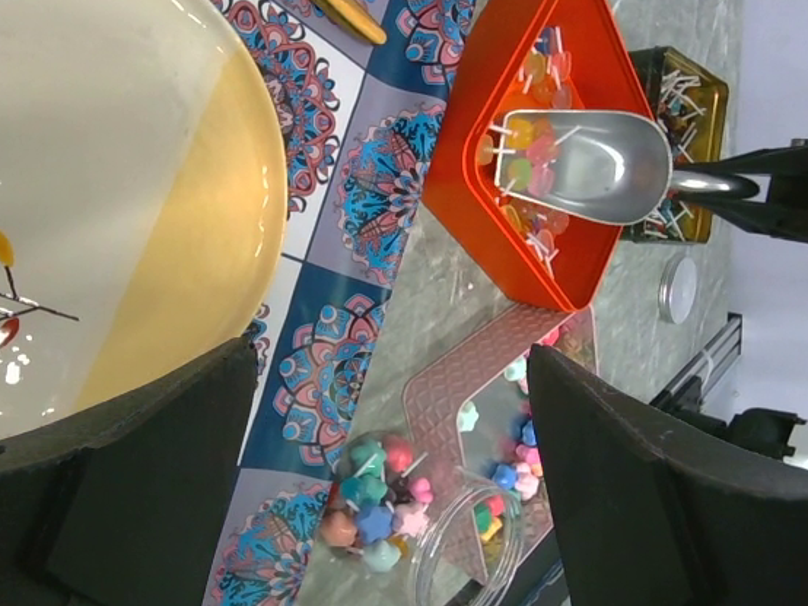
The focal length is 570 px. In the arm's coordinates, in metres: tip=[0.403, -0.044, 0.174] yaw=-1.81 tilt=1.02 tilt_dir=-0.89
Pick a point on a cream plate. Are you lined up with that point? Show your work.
Cream plate: pixel (118, 164)
Where the gripper would land if lowered straight down: (167, 292)
Error right in the image ≈ -0.018 m
Error up in the image ≈ 0.056 m
Image right, in the arm's axes = (cos(yaw), sin(yaw)) = (cos(-1.81), sin(-1.81)) = (-0.237, -0.972)
Image up, in the arm's axes = (-sin(yaw), cos(yaw)) = (0.972, -0.237)
Move = error right × image right + error up × image up = -0.018 × (-0.237, -0.972) + 0.056 × (0.972, -0.237) = (0.059, 0.004) m
New position = tip + move = (0.403, -0.044) + (0.059, 0.004) = (0.462, -0.040) m
Distance to move = √(0.059² + 0.004²) = 0.059 m
Lined up (within 0.02 m)? 0.059 ≥ 0.02, so no
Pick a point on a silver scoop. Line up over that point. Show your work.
Silver scoop: pixel (611, 167)
Where the gripper would land if lowered straight down: (167, 292)
Error right in the image ≈ 0.310 m
Error up in the image ≈ 0.071 m
Image right, in the arm's axes = (cos(yaw), sin(yaw)) = (cos(-1.81), sin(-1.81)) = (-0.237, -0.972)
Image up, in the arm's axes = (-sin(yaw), cos(yaw)) = (0.972, -0.237)
Move = error right × image right + error up × image up = 0.310 × (-0.237, -0.972) + 0.071 × (0.972, -0.237) = (-0.004, -0.318) m
New position = tip + move = (0.403, -0.044) + (-0.004, -0.318) = (0.399, -0.362) m
Distance to move = √((-0.004)² + (-0.318)²) = 0.318 m
Lined up already (within 0.02 m)? 0.318 ≥ 0.02, so no
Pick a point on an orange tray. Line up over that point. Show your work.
Orange tray: pixel (505, 47)
Where the gripper would land if lowered straight down: (167, 292)
Error right in the image ≈ 0.198 m
Error up in the image ≈ 0.138 m
Image right, in the arm's axes = (cos(yaw), sin(yaw)) = (cos(-1.81), sin(-1.81)) = (-0.237, -0.972)
Image up, in the arm's axes = (-sin(yaw), cos(yaw)) = (0.972, -0.237)
Move = error right × image right + error up × image up = 0.198 × (-0.237, -0.972) + 0.138 × (0.972, -0.237) = (0.087, -0.225) m
New position = tip + move = (0.403, -0.044) + (0.087, -0.225) = (0.490, -0.269) m
Distance to move = √(0.087² + (-0.225)²) = 0.241 m
Lined up already (within 0.02 m)? 0.241 ≥ 0.02, so no
